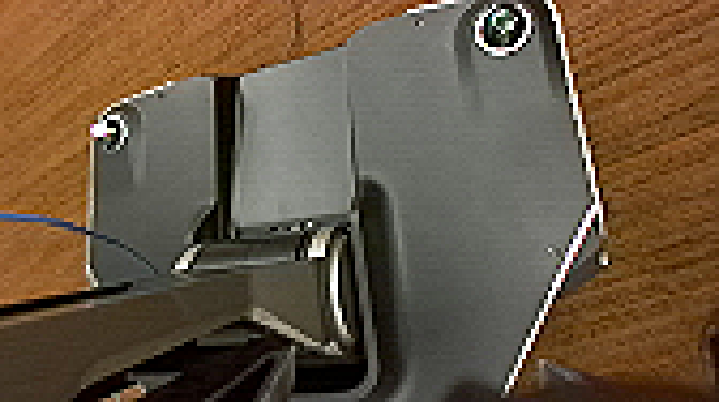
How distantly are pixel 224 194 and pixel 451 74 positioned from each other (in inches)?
12.53

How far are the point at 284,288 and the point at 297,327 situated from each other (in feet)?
0.105

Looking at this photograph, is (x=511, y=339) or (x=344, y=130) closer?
(x=511, y=339)

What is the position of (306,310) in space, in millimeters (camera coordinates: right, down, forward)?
(-42, 89, 314)

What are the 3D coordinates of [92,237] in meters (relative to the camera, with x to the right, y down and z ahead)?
(-0.378, 0.052, 0.548)

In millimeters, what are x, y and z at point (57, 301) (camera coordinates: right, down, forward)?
(-151, 51, 194)

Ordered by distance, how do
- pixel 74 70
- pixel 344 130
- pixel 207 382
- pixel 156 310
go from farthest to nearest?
pixel 74 70
pixel 344 130
pixel 156 310
pixel 207 382

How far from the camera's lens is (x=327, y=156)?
1.558 feet

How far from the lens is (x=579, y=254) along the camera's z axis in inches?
14.77

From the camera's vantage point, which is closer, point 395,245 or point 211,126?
point 395,245

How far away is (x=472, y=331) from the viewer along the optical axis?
0.387 meters

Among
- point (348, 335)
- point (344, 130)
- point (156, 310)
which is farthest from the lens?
point (344, 130)

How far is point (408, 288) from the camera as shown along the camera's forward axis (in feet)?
1.312

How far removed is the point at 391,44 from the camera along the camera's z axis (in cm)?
43.9

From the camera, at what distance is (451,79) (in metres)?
0.415

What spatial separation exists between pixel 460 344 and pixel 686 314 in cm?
33.1

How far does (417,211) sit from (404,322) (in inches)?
4.56

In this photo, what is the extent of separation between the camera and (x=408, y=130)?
0.423m

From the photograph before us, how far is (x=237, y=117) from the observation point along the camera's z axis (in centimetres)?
53.5

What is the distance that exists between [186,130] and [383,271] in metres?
0.335

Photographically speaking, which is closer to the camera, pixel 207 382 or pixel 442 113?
pixel 207 382

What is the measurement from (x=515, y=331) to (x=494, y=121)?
0.700 ft

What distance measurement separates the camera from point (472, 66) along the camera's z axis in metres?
0.409
